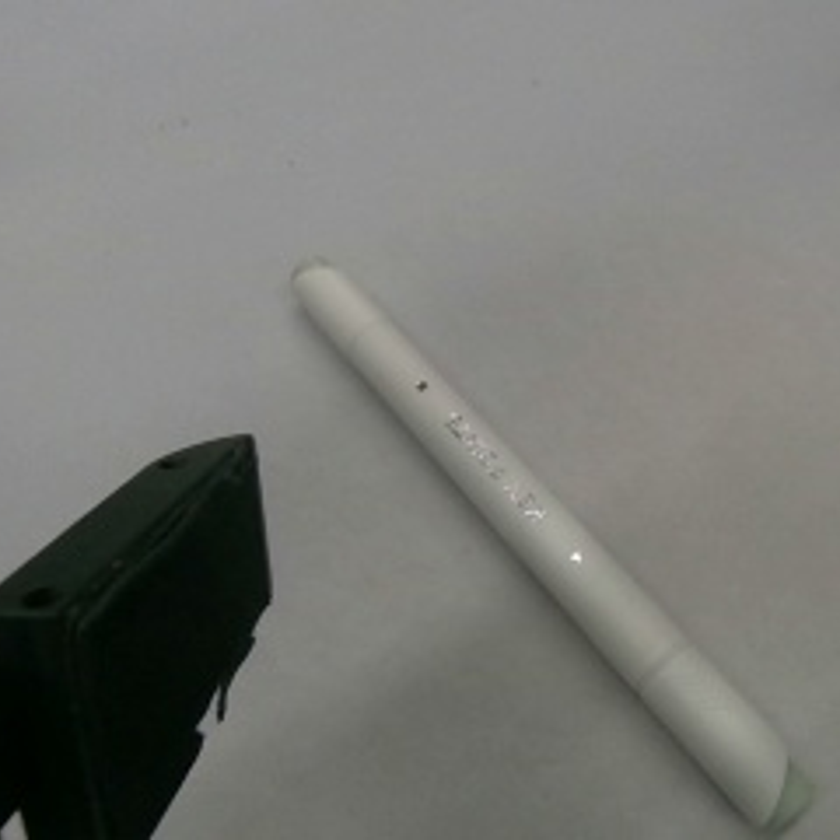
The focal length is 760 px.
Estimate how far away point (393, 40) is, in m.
0.246
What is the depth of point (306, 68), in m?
0.237
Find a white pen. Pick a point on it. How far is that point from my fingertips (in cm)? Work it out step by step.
Where the fingertips would meet: at (583, 470), depth ≈ 11.4 cm
White pen: at (715, 726), depth ≈ 12.5 cm
Forward = object depth - fingertip depth = 12.5 - 11.4 = 1.1 cm
Right of the fingertips ≈ 2.3 cm
Down from the fingertips ≈ 4.3 cm
Total distance = √(forward² + right² + down²) = √(1.1² + 2.3² + 4.3²) = 5.0 cm
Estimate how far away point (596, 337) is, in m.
0.179
